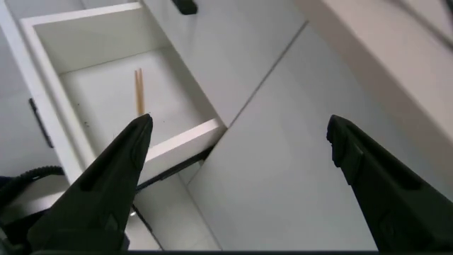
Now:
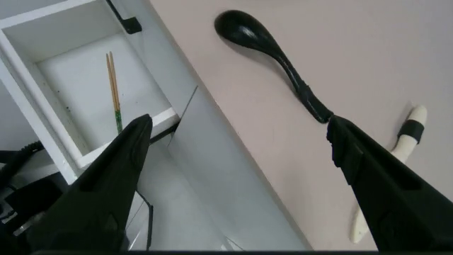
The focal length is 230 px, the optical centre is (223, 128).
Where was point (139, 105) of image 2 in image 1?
[167, 124]
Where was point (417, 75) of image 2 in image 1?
out of view
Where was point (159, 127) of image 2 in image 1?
[194, 144]
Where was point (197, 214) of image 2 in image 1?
out of view
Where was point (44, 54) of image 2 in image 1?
[70, 64]
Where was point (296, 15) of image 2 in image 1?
out of view
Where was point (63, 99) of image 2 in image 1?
[82, 113]
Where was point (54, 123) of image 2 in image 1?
[71, 127]
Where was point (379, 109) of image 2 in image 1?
out of view
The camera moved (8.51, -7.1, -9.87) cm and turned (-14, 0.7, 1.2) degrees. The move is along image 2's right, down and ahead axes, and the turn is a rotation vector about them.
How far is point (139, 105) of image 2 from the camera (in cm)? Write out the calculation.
Same point in image 1: (167, 124)
Lens distortion: small
Corrected for the turn = (167, 124) rotated by (14, -0.7, -1.2) degrees = (161, 68)
Parallax in y = 68 - 105 = -37 px
Pixels from centre = 68 - 128 = -60 px
Depth = (focal length * move down - pixels from centre * move ahead) / parallax = (230 * (-7.1) - (-60) * (-9.87)) / (-37) = (-1633 - 592.2) / (-37) = -2225.2 / (-37) = 60.1 cm
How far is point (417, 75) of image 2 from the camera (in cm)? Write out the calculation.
Same point in image 1: out of view, so can't triangulate
Estimated depth ~ 33.7 cm
